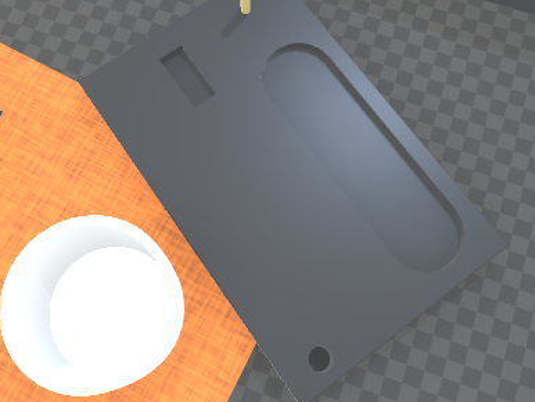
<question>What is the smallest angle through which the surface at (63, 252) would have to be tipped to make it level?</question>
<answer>88°</answer>
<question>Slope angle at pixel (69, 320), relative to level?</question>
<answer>0°</answer>
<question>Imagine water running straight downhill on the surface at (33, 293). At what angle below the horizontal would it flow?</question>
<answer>89°</answer>
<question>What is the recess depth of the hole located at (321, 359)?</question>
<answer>1.8 cm</answer>
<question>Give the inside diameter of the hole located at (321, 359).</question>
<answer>1.3 cm</answer>
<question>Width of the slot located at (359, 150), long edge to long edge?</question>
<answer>4.3 cm</answer>
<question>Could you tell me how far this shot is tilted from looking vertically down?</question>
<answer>13°</answer>
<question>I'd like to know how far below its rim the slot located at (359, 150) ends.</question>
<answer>0.6 cm</answer>
